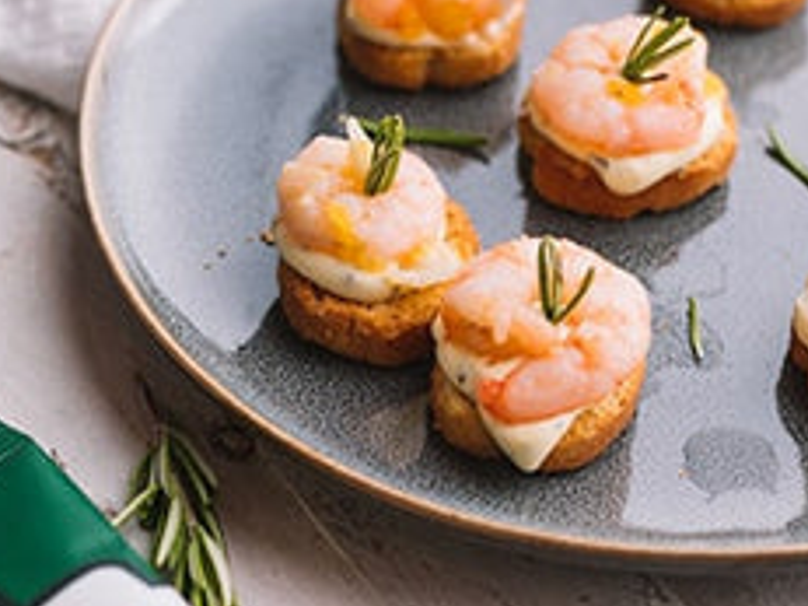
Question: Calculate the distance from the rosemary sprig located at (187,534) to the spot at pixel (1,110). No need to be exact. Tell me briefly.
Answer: 0.15 m or so.

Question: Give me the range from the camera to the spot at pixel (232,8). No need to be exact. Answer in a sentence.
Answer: The spot at pixel (232,8) sits about 0.70 m away.

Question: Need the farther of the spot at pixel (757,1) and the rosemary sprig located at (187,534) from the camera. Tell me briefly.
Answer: The spot at pixel (757,1).

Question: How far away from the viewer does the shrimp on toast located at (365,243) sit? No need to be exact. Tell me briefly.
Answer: Depth: 0.61 m.

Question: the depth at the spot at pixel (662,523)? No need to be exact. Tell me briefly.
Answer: Estimated at 0.59 m.

